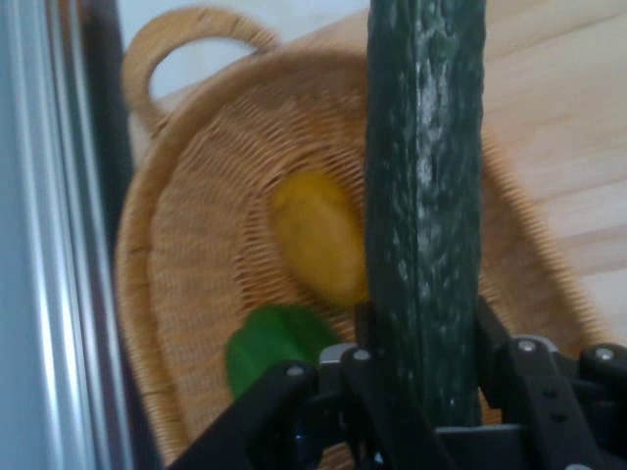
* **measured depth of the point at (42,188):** 49 centimetres
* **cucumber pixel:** (426,195)
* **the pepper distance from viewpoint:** 35 centimetres
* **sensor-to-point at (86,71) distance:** 50 centimetres
